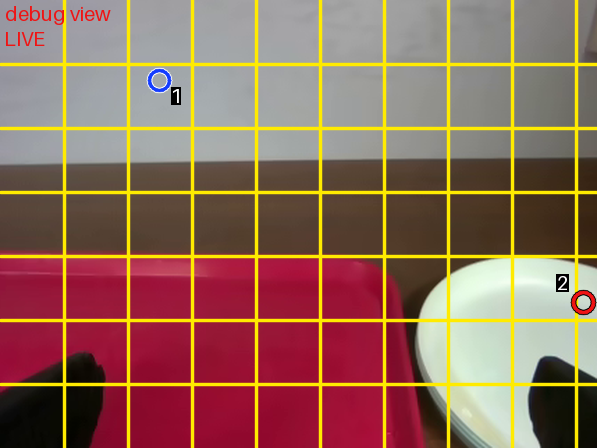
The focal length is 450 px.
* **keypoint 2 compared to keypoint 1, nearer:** keypoint 2
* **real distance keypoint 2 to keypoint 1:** 20.6 in
